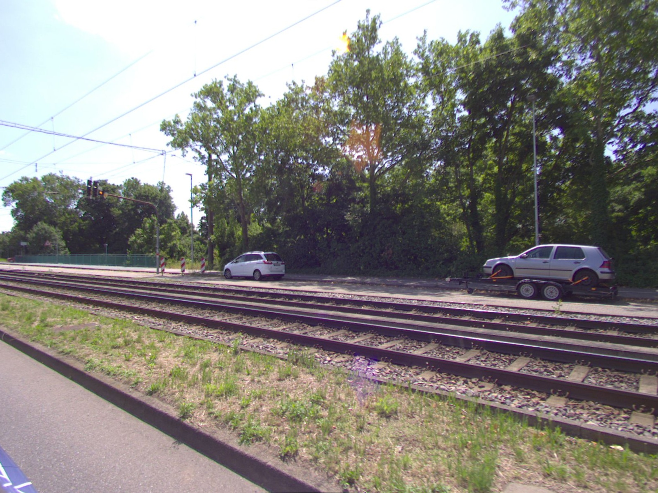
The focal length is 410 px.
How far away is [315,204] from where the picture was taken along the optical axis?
101 feet

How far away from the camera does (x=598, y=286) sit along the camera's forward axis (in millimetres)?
13060

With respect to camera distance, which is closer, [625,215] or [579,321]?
[579,321]

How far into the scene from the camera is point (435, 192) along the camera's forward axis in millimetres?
22215

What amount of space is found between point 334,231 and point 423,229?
320 inches

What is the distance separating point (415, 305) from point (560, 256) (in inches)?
268

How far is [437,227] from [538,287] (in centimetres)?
1132

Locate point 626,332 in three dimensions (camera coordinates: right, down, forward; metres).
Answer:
(5.26, 1.47, 7.44)

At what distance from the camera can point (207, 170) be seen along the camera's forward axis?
32624mm

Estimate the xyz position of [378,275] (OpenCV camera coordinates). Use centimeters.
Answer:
(298, 165, 2467)

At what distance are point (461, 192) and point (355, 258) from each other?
7412mm

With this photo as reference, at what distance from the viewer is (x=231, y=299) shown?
12530 mm

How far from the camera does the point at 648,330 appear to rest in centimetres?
749

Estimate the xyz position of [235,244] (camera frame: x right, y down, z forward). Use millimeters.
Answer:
(-8542, -204, 37207)

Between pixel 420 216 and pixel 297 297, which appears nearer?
pixel 297 297

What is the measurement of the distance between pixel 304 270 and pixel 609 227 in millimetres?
17412

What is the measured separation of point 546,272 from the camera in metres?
14.2

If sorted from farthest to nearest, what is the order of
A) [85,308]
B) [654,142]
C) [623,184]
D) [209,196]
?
[209,196], [623,184], [654,142], [85,308]

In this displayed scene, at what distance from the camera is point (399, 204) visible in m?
27.1

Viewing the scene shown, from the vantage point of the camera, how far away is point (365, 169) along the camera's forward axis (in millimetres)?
29170

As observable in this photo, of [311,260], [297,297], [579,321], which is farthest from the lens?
[311,260]

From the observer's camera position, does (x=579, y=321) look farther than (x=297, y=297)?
No

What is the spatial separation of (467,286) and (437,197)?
31.8ft
